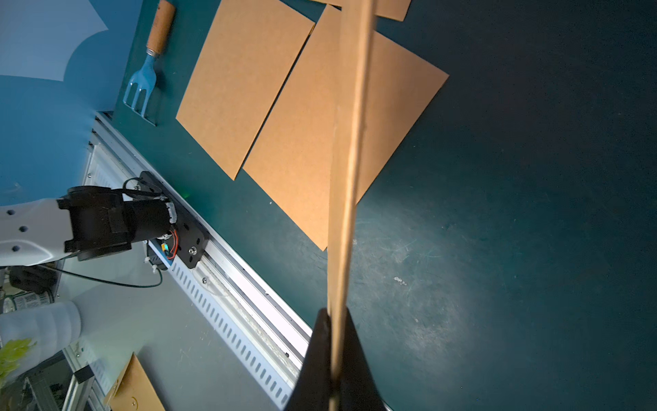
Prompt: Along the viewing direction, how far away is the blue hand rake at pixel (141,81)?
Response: 41.8 centimeters

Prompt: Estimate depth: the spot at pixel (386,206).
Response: 26.6 centimeters

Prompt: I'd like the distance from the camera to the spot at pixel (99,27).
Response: 44.5 centimeters

